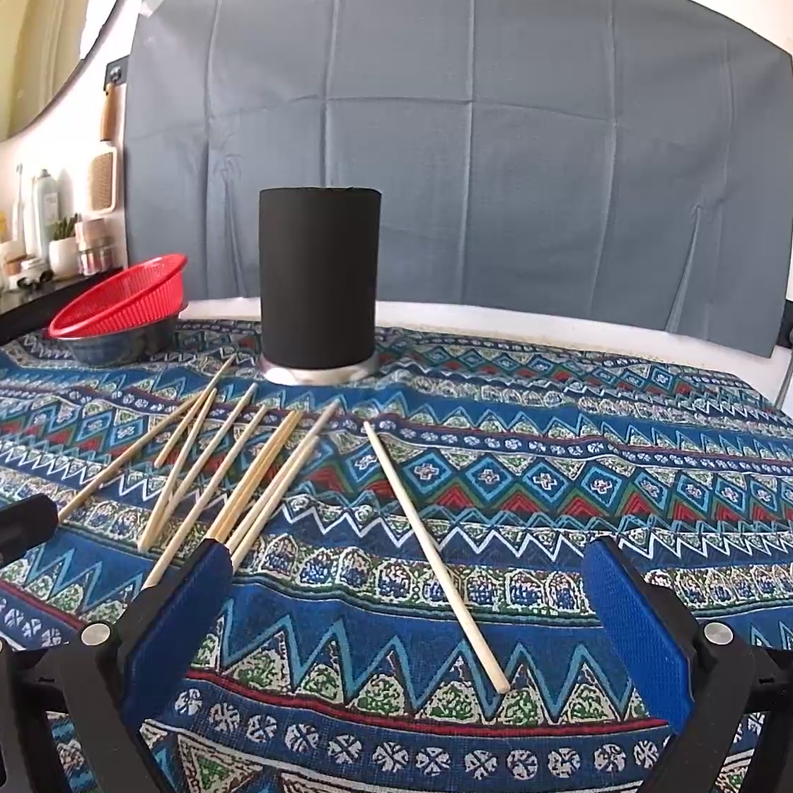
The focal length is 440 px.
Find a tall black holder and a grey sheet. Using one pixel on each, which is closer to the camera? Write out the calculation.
Tall black holder: at (317, 238), depth ~ 31.5 cm
Grey sheet: at (569, 139), depth ~ 49.1 cm
Compare the depths: 31.5 < 49.1
Closer to the camera: tall black holder
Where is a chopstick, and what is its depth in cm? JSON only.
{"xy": [463, 615], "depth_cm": 15.9}
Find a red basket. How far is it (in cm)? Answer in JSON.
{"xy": [141, 295], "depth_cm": 35.2}
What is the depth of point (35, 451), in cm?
24.0
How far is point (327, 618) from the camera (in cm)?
15.8
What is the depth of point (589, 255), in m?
0.567
